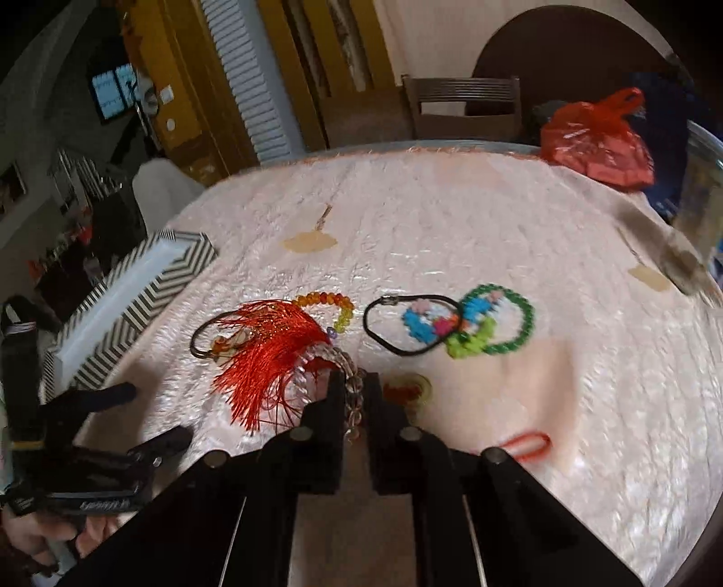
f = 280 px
Checking: how far is the spot at pixel [349, 509] from my camera right now in cm? 11.6cm
If you measured from the camera, would the spot at pixel [167, 323] or the spot at pixel [210, 136] be closer? the spot at pixel [167, 323]
How far is the red tassel @ [271, 357] from me, looking through this camera in cm? 18.3cm
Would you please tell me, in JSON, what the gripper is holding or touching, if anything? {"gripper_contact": "appears to be a silvery, twisted bracelet-like loop at the jaw tips"}
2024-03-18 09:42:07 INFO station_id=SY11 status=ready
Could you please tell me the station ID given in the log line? It is SY11.
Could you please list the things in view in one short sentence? There are bracelets, a red tassel, a striped-edged tray, a red plastic bag, a clear jar, a chair and a table.
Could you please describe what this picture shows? A black gripper reaches over a round table with a pale, shiny cover, where several colourful bracelets and a tasselled item are laid out.
